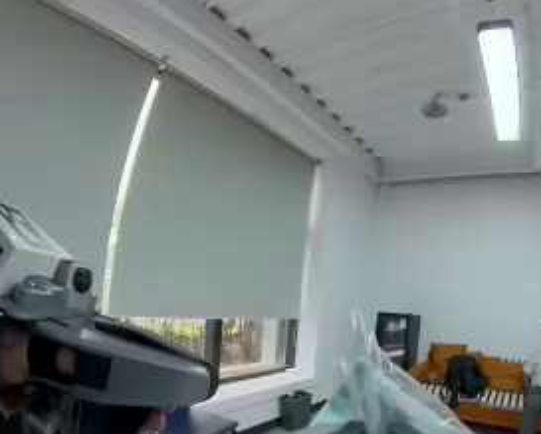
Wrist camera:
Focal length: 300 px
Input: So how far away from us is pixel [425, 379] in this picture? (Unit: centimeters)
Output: 238.9 centimeters
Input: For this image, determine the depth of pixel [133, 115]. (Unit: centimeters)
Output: 205.5 centimeters
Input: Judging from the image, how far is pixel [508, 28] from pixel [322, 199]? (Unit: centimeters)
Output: 231.4 centimeters
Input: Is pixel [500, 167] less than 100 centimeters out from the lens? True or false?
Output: false
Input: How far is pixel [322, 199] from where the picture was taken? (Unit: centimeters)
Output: 319.4 centimeters
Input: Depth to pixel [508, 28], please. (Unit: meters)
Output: 1.099 meters
